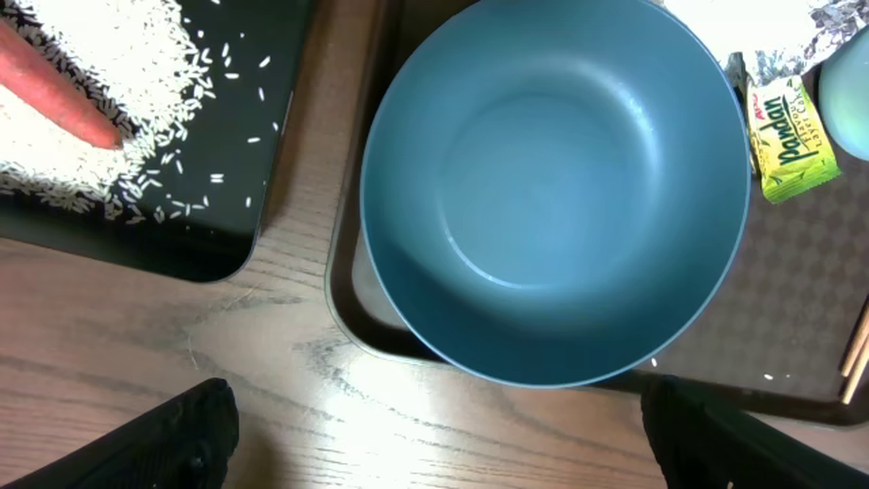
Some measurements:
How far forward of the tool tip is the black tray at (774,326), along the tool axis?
7.0 in
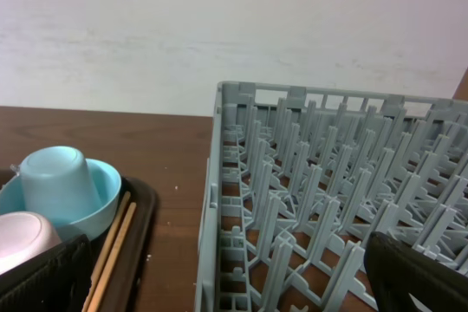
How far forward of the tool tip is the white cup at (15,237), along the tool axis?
3.2 in
